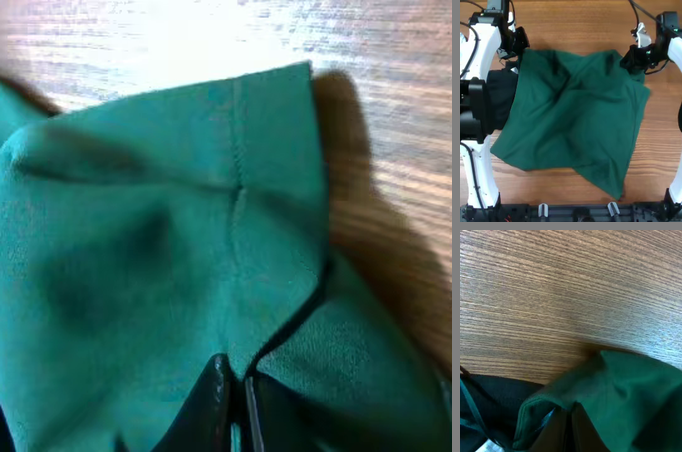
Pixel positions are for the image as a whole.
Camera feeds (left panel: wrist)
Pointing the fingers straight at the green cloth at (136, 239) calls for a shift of 3.3 centimetres left and 1.6 centimetres up.
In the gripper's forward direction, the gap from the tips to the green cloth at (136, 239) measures 3.8 centimetres.
